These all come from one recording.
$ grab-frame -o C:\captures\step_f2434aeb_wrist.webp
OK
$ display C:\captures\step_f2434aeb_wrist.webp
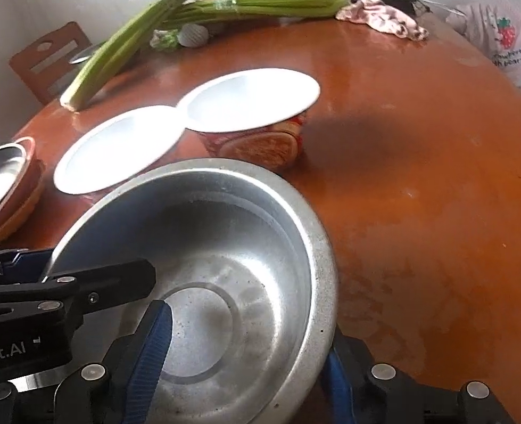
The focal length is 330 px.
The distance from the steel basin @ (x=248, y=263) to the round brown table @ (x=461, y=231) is 136 millimetres.
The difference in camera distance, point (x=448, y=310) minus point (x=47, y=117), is -369 millimetres.
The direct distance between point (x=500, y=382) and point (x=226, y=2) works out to 679 millimetres.
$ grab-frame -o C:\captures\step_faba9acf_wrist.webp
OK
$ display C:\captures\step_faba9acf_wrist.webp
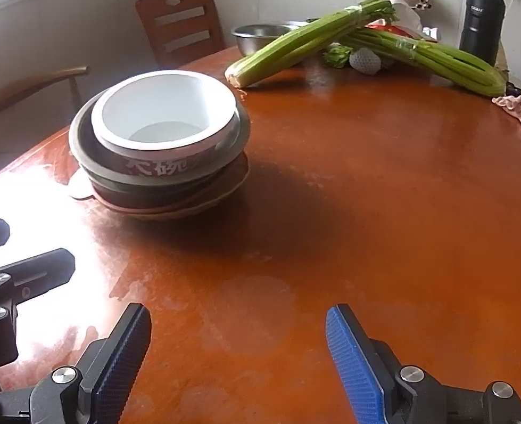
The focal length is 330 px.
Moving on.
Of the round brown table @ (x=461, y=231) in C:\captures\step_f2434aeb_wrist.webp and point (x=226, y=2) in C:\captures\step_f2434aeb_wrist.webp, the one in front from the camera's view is the round brown table @ (x=461, y=231) in C:\captures\step_f2434aeb_wrist.webp.
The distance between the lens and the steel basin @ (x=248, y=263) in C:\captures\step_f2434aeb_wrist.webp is 158 millimetres.
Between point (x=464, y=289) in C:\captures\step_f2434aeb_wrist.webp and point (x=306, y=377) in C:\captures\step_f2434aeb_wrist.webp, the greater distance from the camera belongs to point (x=464, y=289) in C:\captures\step_f2434aeb_wrist.webp.
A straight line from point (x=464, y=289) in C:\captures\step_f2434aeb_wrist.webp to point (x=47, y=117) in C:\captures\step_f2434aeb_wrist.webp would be 673 millimetres long.
